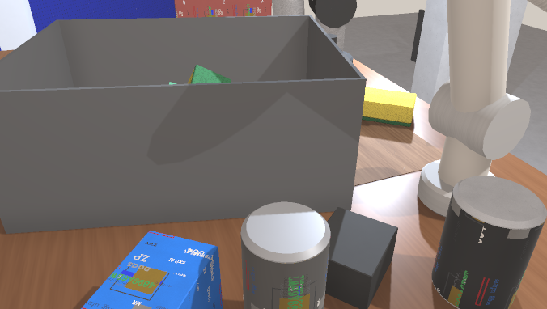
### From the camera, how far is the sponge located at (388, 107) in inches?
Around 28.4 inches.

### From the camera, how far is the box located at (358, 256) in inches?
Around 15.6 inches.

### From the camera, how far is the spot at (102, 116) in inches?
Around 16.9 inches.

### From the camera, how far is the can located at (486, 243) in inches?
Around 13.9 inches.

